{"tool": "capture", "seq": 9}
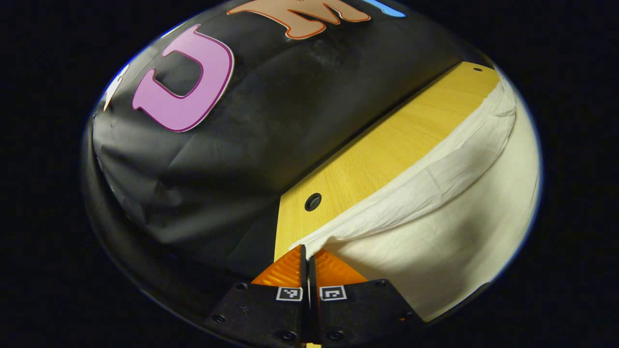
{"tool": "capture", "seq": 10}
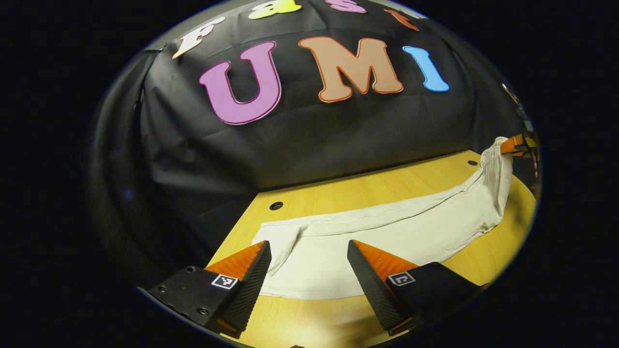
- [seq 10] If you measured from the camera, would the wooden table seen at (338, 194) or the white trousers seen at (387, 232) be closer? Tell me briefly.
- The white trousers is nearer.
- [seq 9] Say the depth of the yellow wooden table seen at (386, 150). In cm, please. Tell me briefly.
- It's about 30.0 centimetres away.
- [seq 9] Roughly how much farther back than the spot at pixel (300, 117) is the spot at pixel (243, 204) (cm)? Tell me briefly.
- The spot at pixel (243, 204) is 11.9 centimetres farther back.
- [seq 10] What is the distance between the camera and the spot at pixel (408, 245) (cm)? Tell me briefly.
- 22.7 centimetres from the camera.
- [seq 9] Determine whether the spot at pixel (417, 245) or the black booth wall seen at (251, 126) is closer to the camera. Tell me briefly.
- The spot at pixel (417, 245) is in front.
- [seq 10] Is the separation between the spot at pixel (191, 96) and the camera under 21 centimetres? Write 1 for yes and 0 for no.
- 0
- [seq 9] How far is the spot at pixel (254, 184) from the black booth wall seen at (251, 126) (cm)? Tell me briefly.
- Roughly 18.6 centimetres in a straight line.
